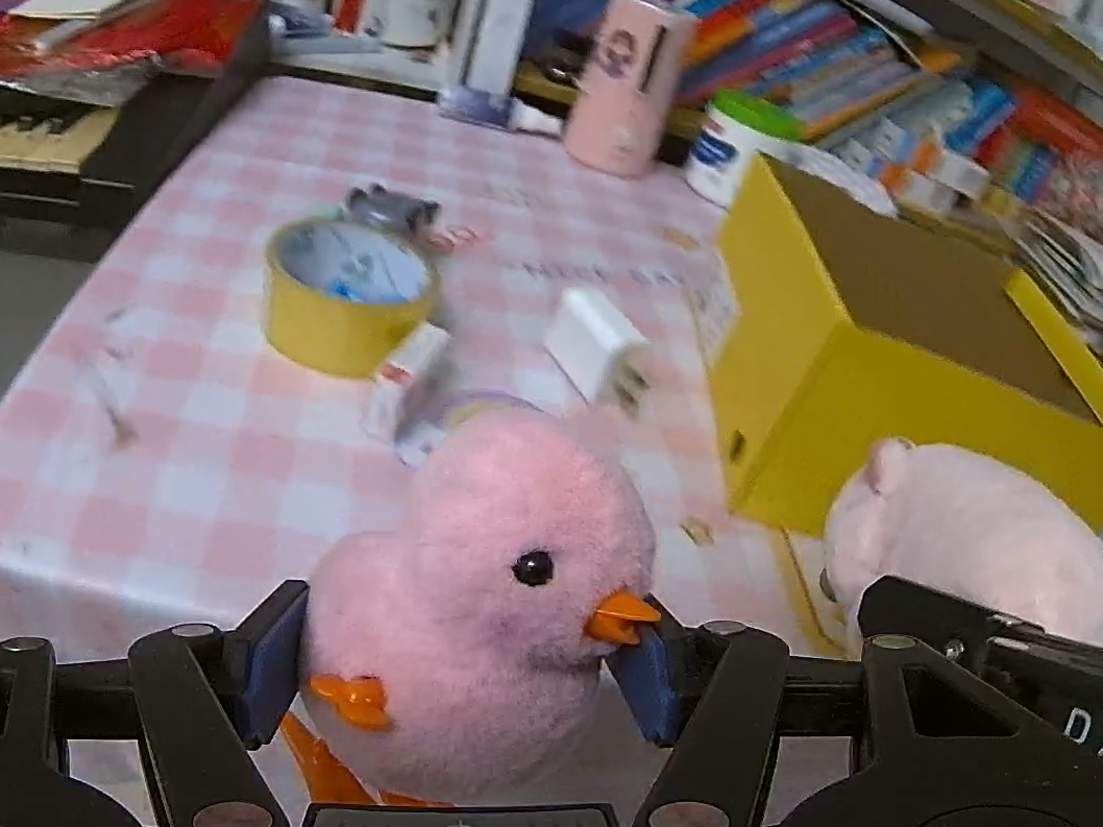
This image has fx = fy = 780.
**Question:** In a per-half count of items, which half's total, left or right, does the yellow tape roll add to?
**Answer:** left

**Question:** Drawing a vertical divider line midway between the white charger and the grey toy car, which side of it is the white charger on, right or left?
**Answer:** right

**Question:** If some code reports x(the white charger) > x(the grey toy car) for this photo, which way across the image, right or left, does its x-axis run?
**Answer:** right

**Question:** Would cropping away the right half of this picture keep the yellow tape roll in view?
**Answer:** yes

